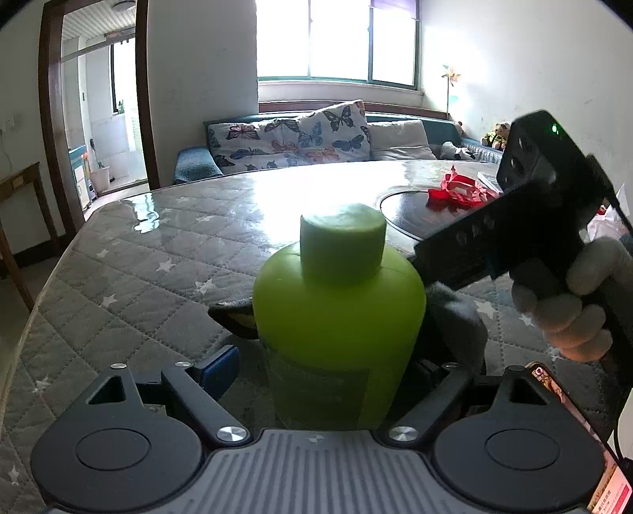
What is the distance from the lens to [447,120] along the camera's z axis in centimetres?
238.4

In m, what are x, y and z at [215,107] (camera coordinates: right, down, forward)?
(-0.671, -1.135, 1.613)

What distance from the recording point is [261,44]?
199.1cm

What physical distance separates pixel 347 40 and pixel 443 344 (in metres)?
3.178

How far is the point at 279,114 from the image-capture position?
1.782 metres

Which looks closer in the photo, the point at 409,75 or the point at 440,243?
the point at 440,243

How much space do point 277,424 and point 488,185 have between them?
62.1 cm

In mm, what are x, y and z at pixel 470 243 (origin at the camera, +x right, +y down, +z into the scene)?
(68, -17, 119)

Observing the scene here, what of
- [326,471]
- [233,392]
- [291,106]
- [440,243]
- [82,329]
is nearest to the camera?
[326,471]

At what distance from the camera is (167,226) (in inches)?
14.32

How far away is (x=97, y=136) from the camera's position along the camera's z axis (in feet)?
9.026

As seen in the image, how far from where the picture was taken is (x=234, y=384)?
17.2cm

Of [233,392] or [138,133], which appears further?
[138,133]

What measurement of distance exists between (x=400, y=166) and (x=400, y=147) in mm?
1606

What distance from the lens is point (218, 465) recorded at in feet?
0.166

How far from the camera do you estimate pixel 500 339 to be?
20.0 cm

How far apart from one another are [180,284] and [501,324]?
0.288 metres

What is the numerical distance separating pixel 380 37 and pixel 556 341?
339.2cm

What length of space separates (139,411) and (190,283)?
0.210 metres

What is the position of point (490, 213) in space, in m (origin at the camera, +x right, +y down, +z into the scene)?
(0.076, -0.030, 0.111)

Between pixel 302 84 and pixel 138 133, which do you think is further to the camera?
pixel 138 133

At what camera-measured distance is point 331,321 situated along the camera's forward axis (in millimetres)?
91

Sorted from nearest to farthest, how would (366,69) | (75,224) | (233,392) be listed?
1. (233,392)
2. (75,224)
3. (366,69)
